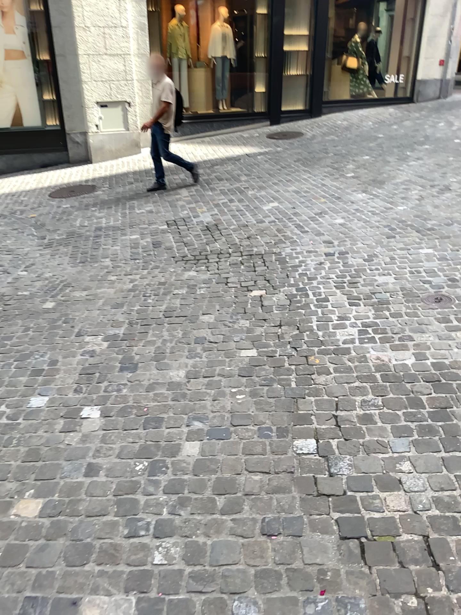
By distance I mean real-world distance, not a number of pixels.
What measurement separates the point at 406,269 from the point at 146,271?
85.3 inches

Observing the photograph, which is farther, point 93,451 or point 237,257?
point 237,257

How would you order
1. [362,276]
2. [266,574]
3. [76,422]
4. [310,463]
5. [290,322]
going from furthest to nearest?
1. [362,276]
2. [290,322]
3. [76,422]
4. [310,463]
5. [266,574]

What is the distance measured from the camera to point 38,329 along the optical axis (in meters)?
3.58

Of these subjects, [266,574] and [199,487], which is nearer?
[266,574]

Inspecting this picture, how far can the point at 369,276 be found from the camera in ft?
12.8

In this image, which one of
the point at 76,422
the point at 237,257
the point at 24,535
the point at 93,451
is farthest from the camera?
the point at 237,257

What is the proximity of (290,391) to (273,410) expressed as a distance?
0.18m

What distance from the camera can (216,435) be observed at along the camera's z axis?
2316mm

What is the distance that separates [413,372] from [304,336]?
0.70 metres

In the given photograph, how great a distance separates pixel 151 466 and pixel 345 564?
2.88 feet

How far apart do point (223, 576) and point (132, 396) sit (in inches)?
47.0

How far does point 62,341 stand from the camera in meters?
3.36

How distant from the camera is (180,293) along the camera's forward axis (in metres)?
3.96

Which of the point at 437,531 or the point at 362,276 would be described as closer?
the point at 437,531

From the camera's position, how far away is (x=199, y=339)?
3201 millimetres

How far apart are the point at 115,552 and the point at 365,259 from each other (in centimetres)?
315

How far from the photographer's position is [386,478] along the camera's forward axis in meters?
1.98

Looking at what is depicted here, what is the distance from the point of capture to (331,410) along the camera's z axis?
2410 millimetres

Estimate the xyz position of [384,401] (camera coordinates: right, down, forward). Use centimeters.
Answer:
(74, 48, 244)

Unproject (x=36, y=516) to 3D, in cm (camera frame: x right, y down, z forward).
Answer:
(-73, 82, 193)

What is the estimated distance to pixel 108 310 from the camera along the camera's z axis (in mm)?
3770

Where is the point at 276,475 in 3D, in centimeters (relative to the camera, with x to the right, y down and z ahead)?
(19, 70, 204)
